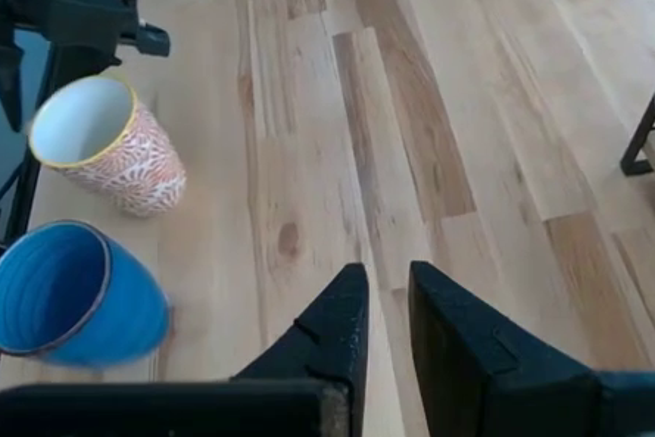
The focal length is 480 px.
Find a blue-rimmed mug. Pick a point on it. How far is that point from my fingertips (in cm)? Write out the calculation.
Where the fingertips would meet: at (389, 282), depth ≈ 10.9 cm
Blue-rimmed mug: at (74, 302), depth ≈ 34.9 cm
Forward = object depth - fingertip depth = 34.9 - 10.9 = 24.0 cm
Right of the fingertips ≈ -20.9 cm
Down from the fingertips ≈ 5.6 cm
Total distance = √(forward² + right² + down²) = √(24.0² + (-20.9)² + 5.6²) = 32.3 cm
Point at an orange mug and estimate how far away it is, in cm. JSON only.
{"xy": [96, 103], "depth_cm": 36.0}
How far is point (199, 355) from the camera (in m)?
0.359
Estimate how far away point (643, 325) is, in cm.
31.6
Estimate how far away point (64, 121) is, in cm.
35.5
